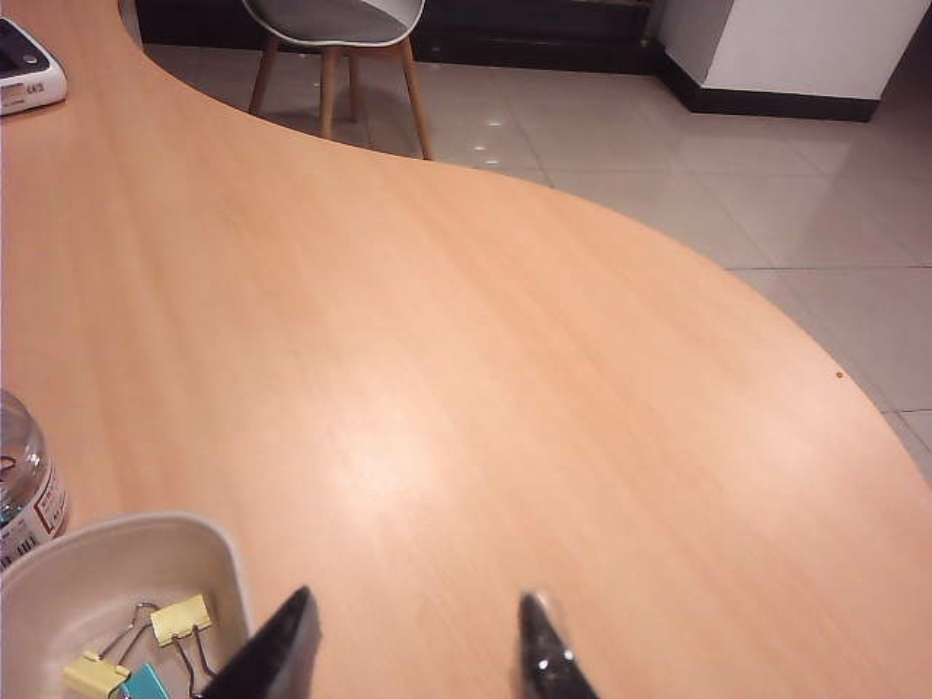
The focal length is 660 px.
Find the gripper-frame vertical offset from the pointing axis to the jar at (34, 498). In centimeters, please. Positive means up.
-16.3
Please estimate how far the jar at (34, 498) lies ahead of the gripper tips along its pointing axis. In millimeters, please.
184
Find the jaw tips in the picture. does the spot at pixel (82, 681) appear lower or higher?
lower
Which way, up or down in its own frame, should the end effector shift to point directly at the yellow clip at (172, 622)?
down
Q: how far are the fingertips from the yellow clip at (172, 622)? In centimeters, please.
29.4
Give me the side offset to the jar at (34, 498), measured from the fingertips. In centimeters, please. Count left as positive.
22.1
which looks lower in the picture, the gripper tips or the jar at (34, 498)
the gripper tips
